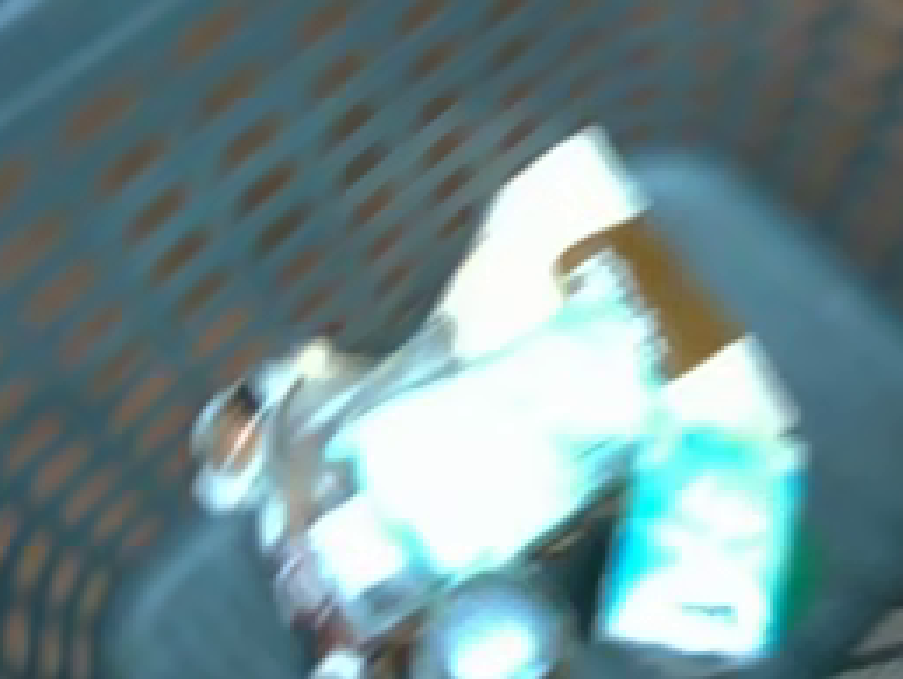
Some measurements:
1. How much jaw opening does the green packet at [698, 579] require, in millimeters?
A gripper closing on the green packet at [698, 579] needs an opening of about 56 millimeters.
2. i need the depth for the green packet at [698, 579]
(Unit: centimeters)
The camera sees the green packet at [698, 579] at a depth of 35.8 centimeters.
